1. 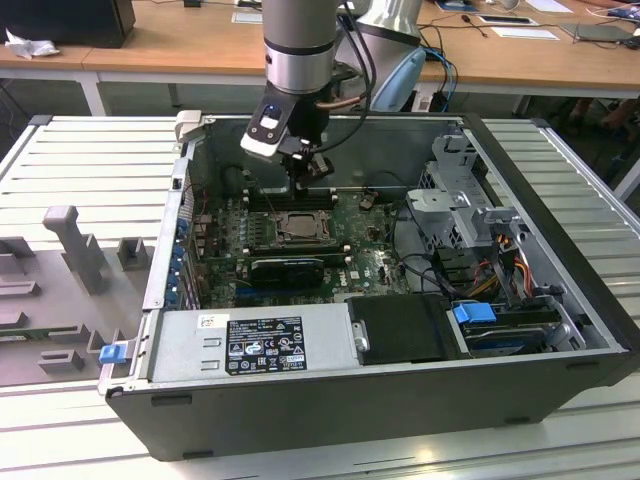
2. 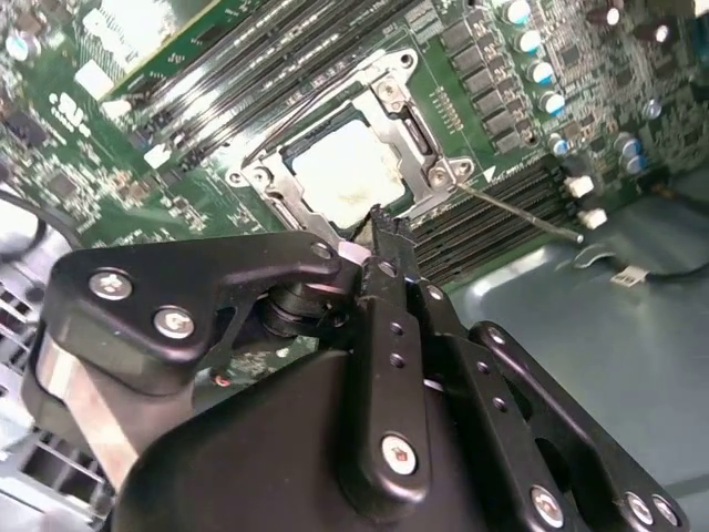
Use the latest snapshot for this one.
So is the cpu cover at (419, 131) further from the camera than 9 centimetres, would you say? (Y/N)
Y

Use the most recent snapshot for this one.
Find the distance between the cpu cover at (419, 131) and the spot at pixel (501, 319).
10.0 centimetres

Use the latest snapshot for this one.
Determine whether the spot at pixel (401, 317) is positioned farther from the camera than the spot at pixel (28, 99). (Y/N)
N

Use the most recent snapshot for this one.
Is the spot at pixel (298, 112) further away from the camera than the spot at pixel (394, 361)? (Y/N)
Y

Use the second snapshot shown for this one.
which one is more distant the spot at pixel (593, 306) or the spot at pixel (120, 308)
The spot at pixel (593, 306)

